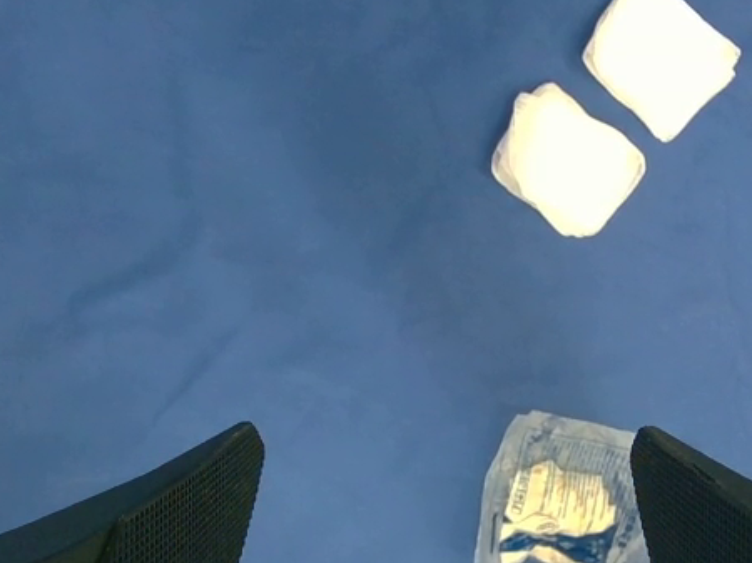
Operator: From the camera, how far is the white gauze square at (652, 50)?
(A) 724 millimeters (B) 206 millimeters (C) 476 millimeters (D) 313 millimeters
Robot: (D)
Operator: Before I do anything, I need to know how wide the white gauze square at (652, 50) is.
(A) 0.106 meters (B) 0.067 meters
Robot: (B)
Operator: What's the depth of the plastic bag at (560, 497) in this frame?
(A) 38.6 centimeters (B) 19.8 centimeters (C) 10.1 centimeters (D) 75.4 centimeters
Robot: (A)
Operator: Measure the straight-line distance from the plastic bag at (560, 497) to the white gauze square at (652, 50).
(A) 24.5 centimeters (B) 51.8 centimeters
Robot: (A)
